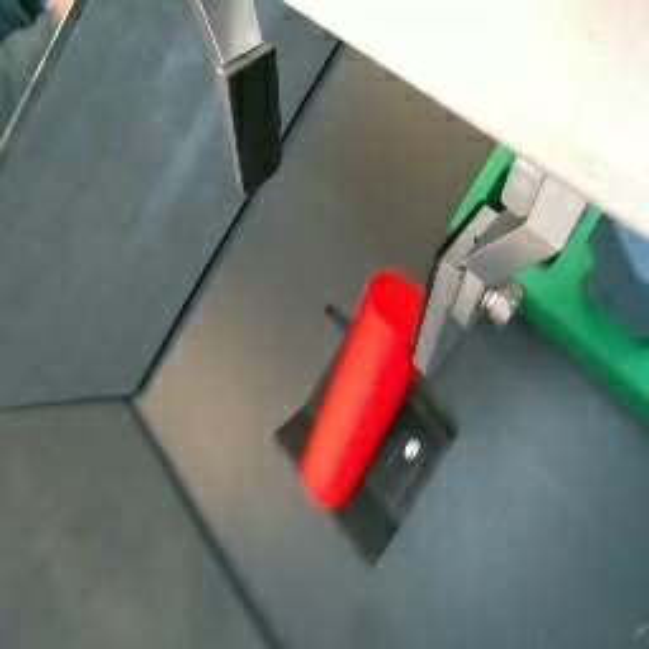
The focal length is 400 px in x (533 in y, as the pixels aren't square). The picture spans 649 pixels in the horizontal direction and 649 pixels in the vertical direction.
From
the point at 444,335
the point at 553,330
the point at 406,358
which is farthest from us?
the point at 553,330

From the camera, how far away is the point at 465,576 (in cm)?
32.2

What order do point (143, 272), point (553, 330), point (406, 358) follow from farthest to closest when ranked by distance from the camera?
point (143, 272), point (553, 330), point (406, 358)

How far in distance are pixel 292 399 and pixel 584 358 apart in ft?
0.82

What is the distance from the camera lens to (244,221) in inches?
17.54

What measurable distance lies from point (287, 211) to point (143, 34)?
7.51 inches

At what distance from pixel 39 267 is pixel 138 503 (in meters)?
0.21

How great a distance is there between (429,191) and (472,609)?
27.5cm

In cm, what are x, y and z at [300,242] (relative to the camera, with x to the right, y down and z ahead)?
(-1.8, -6.5, 41.7)

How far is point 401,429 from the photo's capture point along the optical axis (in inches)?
13.71

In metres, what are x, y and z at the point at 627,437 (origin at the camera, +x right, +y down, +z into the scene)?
(0.233, 0.064, 0.295)

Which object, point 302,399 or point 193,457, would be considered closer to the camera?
point 302,399

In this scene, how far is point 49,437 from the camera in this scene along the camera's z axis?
0.43m

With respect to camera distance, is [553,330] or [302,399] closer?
[553,330]

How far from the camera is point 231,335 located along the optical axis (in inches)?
17.04

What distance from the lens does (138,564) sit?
0.38 meters

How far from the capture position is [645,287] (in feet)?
0.61

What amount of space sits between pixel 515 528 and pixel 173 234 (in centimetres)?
39.1

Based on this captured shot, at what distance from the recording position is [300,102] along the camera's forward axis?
1.412 feet

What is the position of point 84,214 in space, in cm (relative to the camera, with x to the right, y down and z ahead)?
(-24.3, -8.7, 41.1)

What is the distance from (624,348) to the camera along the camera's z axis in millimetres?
262

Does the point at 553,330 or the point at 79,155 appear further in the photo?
the point at 79,155

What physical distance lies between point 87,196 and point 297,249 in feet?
0.73
